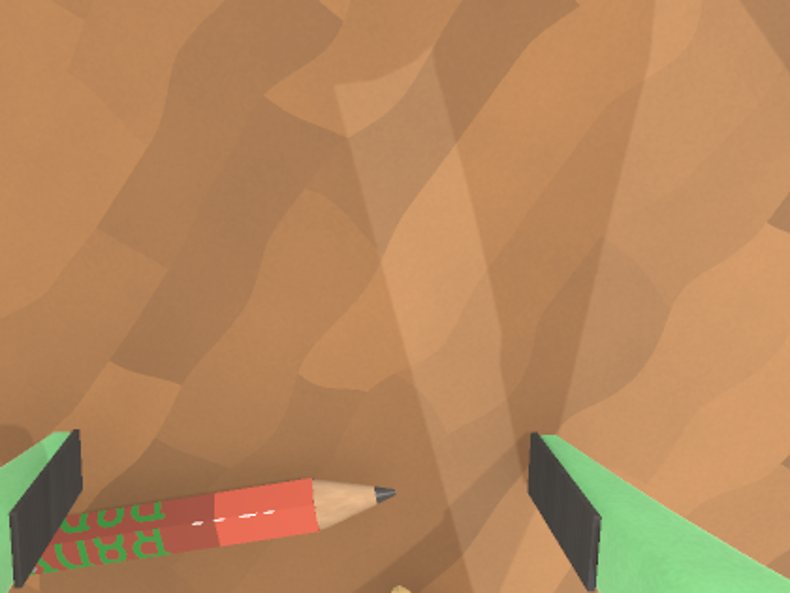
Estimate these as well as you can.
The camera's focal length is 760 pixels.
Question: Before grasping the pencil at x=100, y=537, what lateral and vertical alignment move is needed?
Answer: 3.6 cm left, then 1.2 cm down

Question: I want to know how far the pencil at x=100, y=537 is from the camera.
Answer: 13.3 cm

